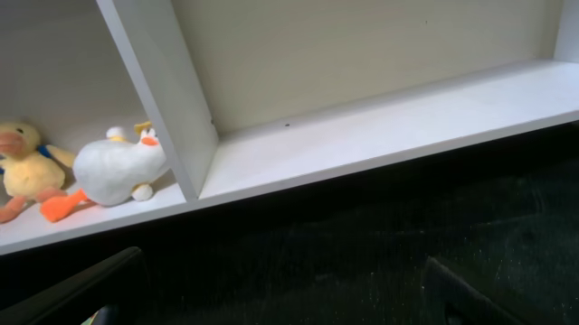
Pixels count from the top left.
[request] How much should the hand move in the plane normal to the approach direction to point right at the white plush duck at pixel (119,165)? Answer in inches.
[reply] 7.4in to the left, 3.1in down.
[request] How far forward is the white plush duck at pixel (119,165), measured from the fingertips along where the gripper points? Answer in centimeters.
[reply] 20.6cm.
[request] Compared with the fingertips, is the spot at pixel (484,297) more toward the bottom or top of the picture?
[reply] Bottom.
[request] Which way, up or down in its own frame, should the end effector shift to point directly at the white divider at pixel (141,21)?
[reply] Up.
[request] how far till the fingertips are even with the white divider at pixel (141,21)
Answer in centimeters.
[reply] 23.3cm.
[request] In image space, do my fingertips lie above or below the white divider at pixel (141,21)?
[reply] Below.
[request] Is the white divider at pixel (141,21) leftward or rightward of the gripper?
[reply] Left.
